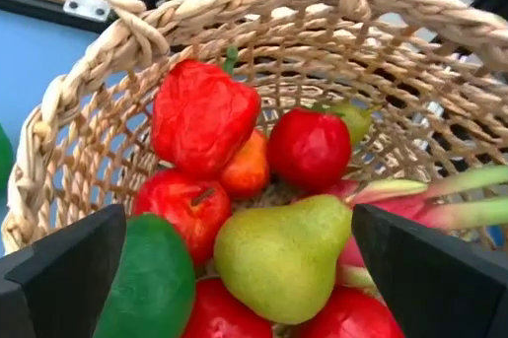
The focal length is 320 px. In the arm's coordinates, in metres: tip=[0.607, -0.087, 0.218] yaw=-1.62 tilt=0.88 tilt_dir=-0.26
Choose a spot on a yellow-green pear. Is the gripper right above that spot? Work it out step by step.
Yellow-green pear: at (280, 254)
Spot straight below the gripper: (188, 270)
Error right in the image ≈ 0.055 m
Error up in the image ≈ 0.010 m
Image right, in the arm's axes = (cos(yaw), sin(yaw)) = (cos(-1.62), sin(-1.62)) = (-0.049, -0.999)
Image up, in the arm's axes = (-sin(yaw), cos(yaw)) = (0.999, -0.049)
Move = error right × image right + error up × image up = 0.055 × (-0.049, -0.999) + 0.010 × (0.999, -0.049) = (0.007, -0.055) m
Goal = tip + move = (0.607, -0.087) + (0.007, -0.055) = (0.614, -0.142) m
Length of the move = √(0.007² + (-0.055)²) = 0.055 m
Lined up (within 0.02 m)? 0.055 ≥ 0.02, so no
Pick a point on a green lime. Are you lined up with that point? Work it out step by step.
Green lime: at (149, 278)
Spot straight below the gripper: (188, 270)
Error right in the image ≈ -0.023 m
Error up in the image ≈ -0.006 m
Image right, in the arm's axes = (cos(yaw), sin(yaw)) = (cos(-1.62), sin(-1.62)) = (-0.049, -0.999)
Image up, in the arm's axes = (-sin(yaw), cos(yaw)) = (0.999, -0.049)
Move = error right × image right + error up × image up = -0.023 × (-0.049, -0.999) + (-0.006) × (0.999, -0.049) = (-0.005, 0.023) m
Goal = tip + move = (0.607, -0.087) + (-0.005, 0.023) = (0.602, -0.064) m
Length of the move = √((-0.005)² + 0.023²) = 0.024 m
Lined up (within 0.02 m)? 0.024 ≥ 0.02, so no
